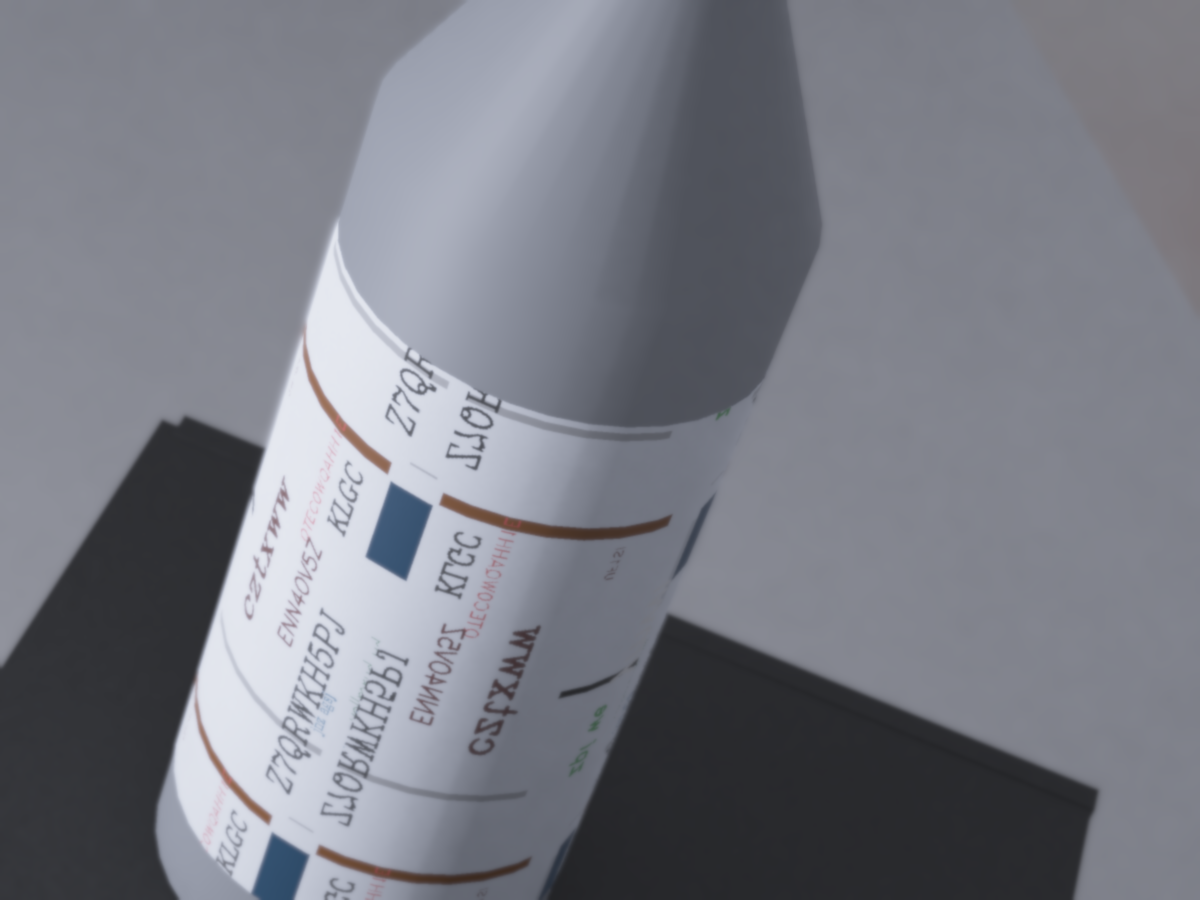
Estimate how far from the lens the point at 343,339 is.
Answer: 49.4cm
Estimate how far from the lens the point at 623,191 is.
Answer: 46.4cm
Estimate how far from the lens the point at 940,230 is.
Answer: 141.3cm
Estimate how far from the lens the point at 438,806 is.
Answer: 52.9cm
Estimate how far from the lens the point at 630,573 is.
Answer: 50.7cm
